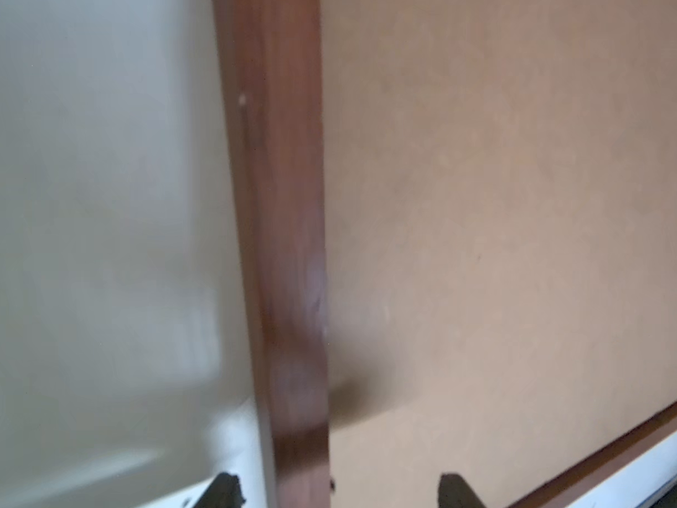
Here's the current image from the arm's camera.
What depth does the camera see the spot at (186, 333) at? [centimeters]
In this image, the depth of the spot at (186, 333) is roughly 8.1 cm.
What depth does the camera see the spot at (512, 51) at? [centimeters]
In this image, the depth of the spot at (512, 51) is roughly 9.4 cm.
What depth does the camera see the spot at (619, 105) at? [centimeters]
In this image, the depth of the spot at (619, 105) is roughly 11.9 cm.
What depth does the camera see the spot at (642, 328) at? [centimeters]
In this image, the depth of the spot at (642, 328) is roughly 17.6 cm.
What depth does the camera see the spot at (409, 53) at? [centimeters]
In this image, the depth of the spot at (409, 53) is roughly 8.2 cm.
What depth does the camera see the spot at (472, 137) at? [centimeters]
In this image, the depth of the spot at (472, 137) is roughly 9.6 cm.
